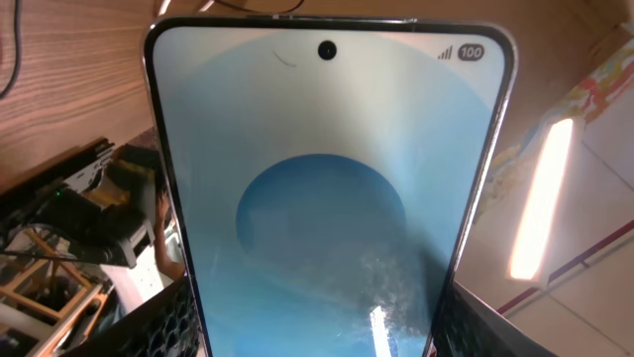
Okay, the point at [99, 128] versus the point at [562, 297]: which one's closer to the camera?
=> the point at [99, 128]
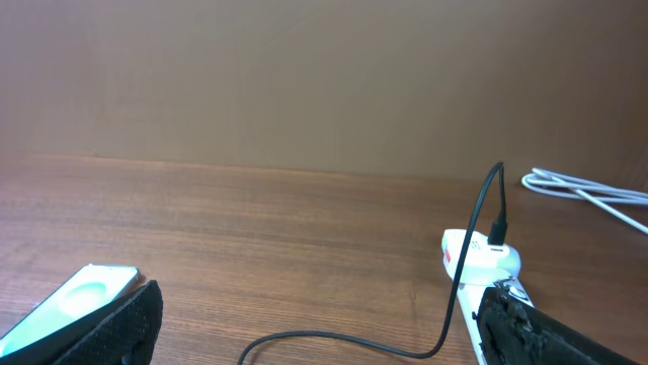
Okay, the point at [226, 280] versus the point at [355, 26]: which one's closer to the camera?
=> the point at [226, 280]
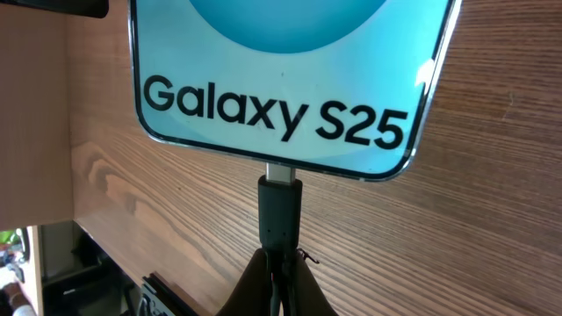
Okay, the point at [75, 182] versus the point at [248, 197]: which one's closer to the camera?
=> the point at [248, 197]
